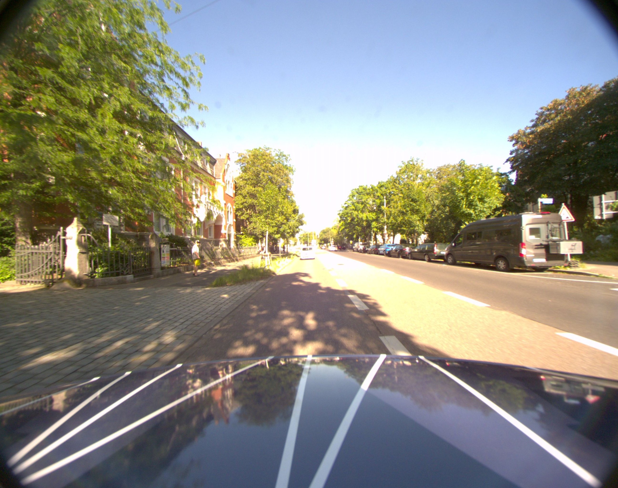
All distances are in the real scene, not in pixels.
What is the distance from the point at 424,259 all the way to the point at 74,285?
20.3 m

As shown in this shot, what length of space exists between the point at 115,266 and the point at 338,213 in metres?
45.6

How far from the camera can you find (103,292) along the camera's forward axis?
24.1ft

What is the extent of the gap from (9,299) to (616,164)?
4576cm

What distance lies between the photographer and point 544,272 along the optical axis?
31.8 feet

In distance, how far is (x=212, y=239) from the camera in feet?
93.1

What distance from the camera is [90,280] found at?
7.90m

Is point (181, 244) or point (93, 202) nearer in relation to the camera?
point (93, 202)

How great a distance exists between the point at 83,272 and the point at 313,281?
8.21 meters

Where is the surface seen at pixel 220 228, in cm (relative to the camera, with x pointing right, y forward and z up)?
(-1226, 2959, 238)

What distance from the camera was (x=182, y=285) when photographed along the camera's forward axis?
353 inches

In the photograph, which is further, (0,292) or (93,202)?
(93,202)

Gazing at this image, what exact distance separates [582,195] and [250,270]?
140 feet

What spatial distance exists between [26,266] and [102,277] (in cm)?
229

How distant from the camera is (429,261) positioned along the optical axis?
15.9 metres

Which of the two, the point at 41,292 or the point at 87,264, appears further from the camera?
the point at 87,264

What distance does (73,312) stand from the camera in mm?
5280

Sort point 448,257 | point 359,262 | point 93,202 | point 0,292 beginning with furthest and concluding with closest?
point 359,262, point 448,257, point 93,202, point 0,292

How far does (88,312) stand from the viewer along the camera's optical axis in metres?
5.21

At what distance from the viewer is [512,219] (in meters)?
9.92

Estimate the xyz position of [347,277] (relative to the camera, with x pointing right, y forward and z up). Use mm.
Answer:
(1683, 9851, -1394)

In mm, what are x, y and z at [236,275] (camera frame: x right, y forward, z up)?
(-3652, 10706, -1437)

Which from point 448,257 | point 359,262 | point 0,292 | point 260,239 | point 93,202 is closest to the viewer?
point 0,292
